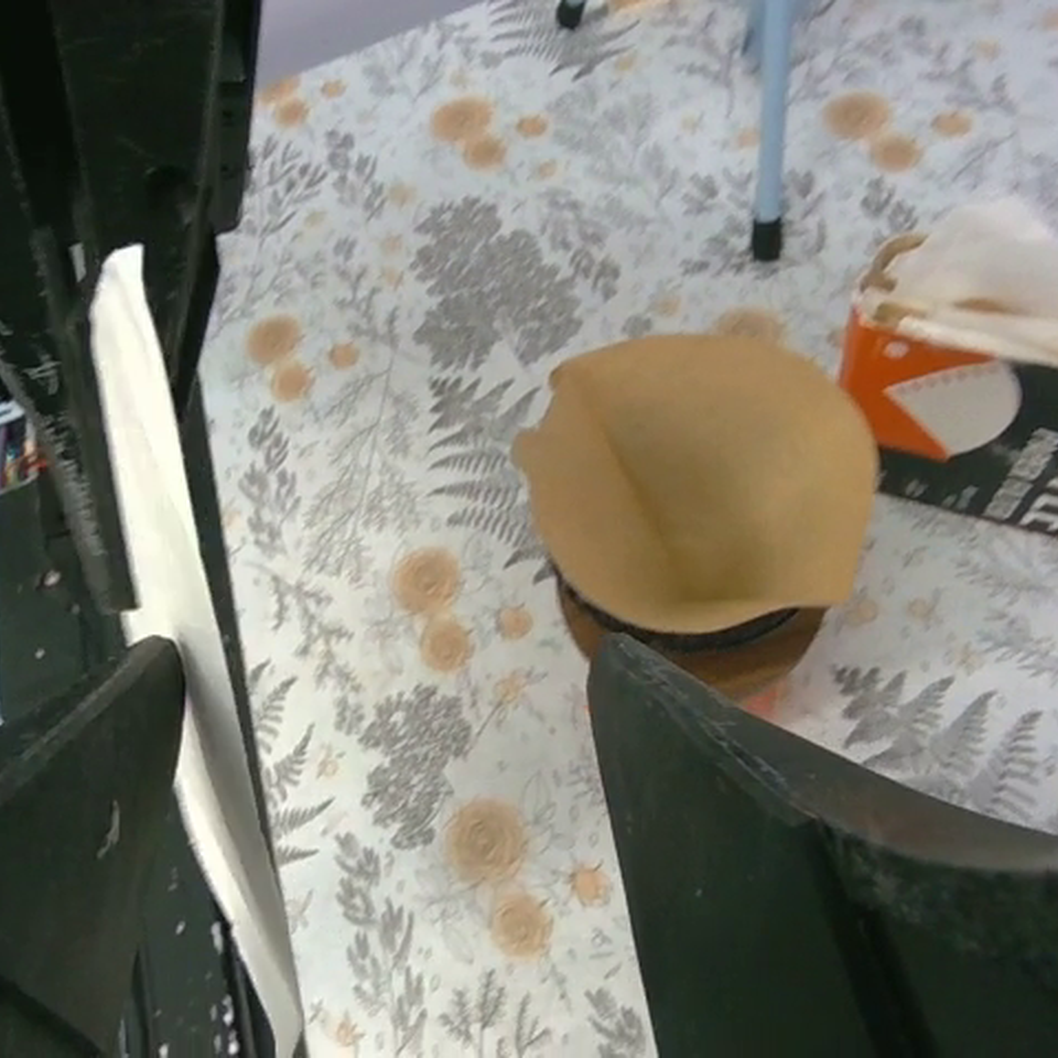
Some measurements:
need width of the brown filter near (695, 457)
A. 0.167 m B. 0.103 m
B
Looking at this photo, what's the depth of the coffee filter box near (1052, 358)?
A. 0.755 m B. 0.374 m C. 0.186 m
B
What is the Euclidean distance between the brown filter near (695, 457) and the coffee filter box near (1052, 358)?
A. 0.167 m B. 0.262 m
A
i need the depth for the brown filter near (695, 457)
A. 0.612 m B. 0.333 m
B
